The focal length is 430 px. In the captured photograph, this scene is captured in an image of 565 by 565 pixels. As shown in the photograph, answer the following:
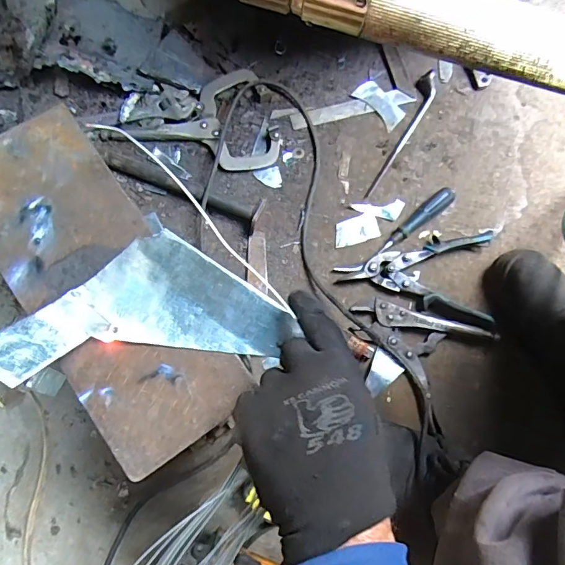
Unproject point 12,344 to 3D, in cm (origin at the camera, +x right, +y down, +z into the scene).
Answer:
(-20.2, 4.6, 32.1)

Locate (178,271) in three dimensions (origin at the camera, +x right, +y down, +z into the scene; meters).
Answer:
(-0.089, -0.010, 0.369)

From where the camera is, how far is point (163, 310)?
0.364 metres

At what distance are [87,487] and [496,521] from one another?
508mm

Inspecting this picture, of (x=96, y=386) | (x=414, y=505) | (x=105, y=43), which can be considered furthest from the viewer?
(x=105, y=43)

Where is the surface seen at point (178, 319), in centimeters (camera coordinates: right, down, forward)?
(-8.8, 3.1, 36.3)

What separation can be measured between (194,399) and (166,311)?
7.7cm

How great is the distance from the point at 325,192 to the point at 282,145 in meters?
0.102

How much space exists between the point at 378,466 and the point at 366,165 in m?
0.516

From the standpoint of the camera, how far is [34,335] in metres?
0.331

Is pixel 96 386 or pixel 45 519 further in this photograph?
pixel 45 519

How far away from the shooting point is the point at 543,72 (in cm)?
18.6

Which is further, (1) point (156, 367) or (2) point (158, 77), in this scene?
(2) point (158, 77)

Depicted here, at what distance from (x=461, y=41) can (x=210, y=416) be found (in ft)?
0.989

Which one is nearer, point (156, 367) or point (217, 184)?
point (156, 367)

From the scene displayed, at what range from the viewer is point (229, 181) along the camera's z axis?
0.659 meters

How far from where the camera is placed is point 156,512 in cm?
57.3

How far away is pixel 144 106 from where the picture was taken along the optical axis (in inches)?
25.90

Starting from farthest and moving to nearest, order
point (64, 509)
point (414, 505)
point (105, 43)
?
point (105, 43)
point (64, 509)
point (414, 505)

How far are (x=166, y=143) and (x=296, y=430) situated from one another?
1.763ft

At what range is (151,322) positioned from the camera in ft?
1.182

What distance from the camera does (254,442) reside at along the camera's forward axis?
27.0 centimetres

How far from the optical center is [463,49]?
0.604ft
